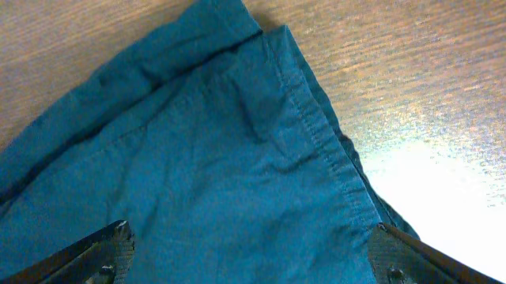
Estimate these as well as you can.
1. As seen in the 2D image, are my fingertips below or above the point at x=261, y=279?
above
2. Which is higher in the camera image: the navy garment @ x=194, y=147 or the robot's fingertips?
the navy garment @ x=194, y=147
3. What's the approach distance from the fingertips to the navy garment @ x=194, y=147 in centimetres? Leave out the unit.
8
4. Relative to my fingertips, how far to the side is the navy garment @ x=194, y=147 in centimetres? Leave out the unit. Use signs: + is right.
-4
